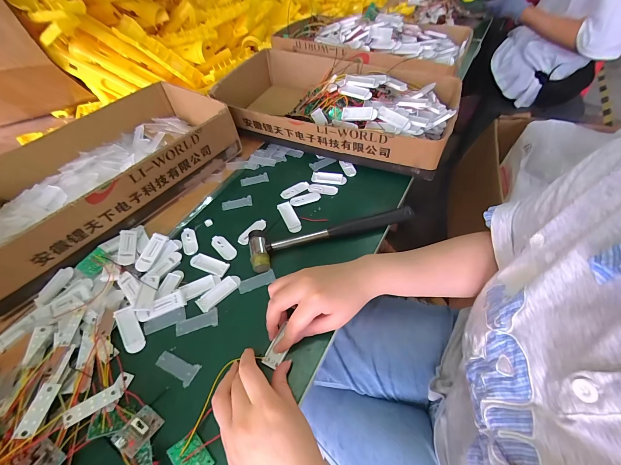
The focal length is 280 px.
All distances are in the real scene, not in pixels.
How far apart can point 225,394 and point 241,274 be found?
0.146 metres

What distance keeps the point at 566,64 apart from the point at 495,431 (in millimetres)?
1140

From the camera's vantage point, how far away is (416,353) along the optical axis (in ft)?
1.419

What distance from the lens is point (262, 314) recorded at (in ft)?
1.109

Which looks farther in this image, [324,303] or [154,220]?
[154,220]

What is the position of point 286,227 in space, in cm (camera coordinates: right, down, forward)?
(-3.6, -0.7, 41.8)

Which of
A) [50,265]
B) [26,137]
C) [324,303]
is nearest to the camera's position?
[324,303]

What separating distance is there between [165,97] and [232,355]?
526mm

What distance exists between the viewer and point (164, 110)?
0.574 meters

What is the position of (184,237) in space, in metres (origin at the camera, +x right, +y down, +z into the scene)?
(-0.188, 0.008, 0.416)

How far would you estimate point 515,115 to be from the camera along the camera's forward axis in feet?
2.999

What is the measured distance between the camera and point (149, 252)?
0.384 meters

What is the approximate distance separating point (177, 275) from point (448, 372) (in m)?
0.400

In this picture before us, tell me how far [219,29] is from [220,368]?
0.743 metres

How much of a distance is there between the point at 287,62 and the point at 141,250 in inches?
19.78

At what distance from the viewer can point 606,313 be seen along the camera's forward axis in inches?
6.92

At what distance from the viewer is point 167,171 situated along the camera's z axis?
16.35 inches

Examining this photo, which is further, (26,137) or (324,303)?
(26,137)

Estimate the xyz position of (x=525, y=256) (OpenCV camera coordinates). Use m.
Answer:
(0.204, 0.023, 0.264)

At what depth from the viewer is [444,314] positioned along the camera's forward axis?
478 millimetres

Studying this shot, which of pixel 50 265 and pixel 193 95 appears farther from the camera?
pixel 193 95

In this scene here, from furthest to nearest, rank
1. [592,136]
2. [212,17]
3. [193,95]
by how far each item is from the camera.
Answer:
[592,136] > [212,17] > [193,95]

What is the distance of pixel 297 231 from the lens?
0.412 meters
